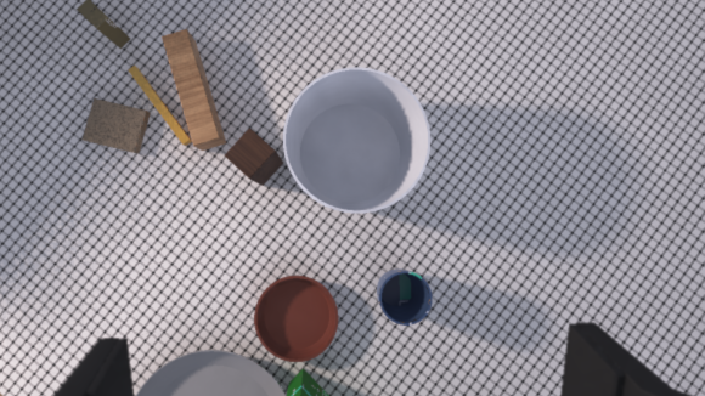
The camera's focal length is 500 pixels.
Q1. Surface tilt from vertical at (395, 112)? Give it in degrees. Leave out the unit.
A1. 7

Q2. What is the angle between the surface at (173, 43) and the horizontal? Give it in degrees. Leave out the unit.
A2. 0

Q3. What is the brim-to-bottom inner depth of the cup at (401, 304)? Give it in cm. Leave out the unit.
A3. 5.8

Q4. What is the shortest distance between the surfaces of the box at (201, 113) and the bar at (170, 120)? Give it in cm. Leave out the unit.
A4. 0.7

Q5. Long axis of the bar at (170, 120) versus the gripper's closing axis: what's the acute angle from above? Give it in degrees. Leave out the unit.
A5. 54

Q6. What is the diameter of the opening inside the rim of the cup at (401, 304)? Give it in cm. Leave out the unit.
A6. 4.4

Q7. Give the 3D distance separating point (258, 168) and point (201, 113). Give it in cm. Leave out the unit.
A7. 11.0

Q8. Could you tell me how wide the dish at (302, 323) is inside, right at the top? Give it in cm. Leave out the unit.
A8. 7.8

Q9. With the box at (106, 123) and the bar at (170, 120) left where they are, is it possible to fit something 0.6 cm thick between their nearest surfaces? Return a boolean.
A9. true

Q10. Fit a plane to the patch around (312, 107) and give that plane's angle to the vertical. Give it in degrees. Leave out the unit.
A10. 7

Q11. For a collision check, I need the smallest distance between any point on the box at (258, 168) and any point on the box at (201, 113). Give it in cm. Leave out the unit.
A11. 2.9

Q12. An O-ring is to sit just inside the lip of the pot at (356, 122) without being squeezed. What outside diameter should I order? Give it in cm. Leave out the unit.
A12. 12.2

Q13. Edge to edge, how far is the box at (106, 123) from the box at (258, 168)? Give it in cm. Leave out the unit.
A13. 11.0

